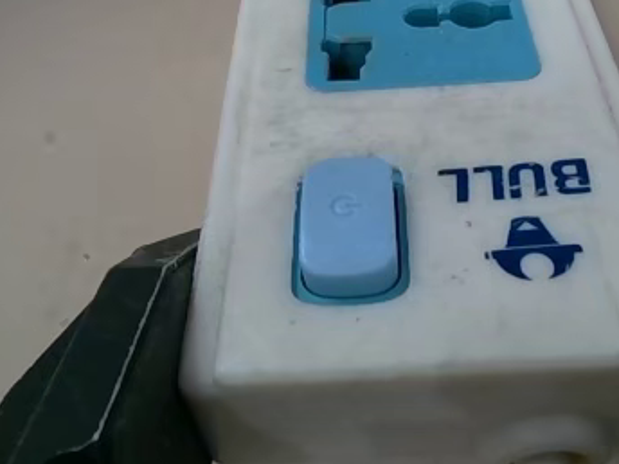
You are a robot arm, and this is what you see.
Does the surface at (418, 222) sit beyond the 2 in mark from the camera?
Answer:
Yes
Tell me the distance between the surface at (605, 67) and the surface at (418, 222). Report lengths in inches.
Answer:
Roughly 1.5 in
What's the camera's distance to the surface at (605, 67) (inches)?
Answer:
Roughly 3.6 in
